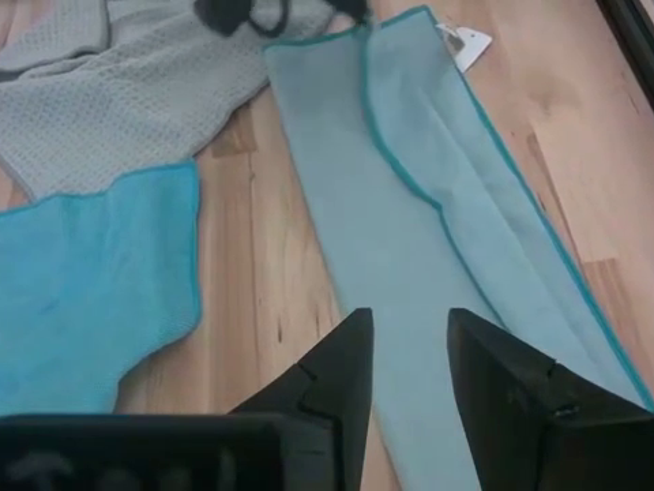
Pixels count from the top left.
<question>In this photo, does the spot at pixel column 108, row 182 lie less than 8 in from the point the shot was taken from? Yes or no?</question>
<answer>no</answer>
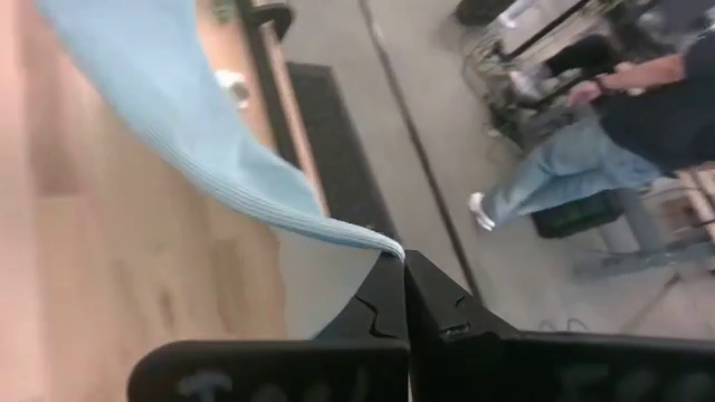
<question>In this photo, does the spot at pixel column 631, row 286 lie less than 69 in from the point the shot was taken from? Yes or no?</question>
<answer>no</answer>
